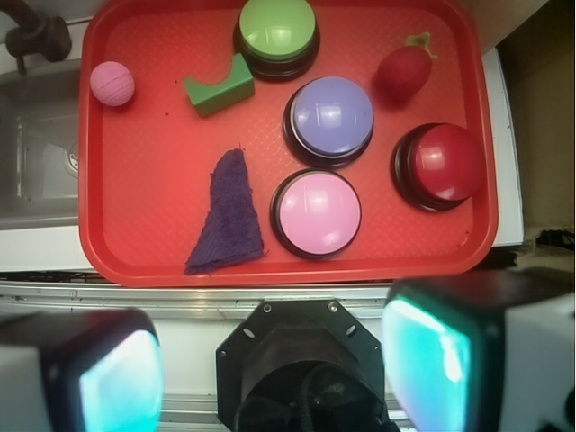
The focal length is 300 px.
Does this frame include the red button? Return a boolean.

True

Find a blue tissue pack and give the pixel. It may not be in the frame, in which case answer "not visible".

not visible

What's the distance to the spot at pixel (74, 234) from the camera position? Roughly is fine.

The estimated depth of the spot at pixel (74, 234) from the camera is 29 cm.

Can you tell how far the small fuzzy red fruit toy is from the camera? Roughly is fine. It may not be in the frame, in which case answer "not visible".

Relative to the camera, the small fuzzy red fruit toy sits at a depth of 26 cm.

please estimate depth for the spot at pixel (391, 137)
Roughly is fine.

The estimated depth of the spot at pixel (391, 137) from the camera is 30 cm.

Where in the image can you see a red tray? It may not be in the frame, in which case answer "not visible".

(153, 197)

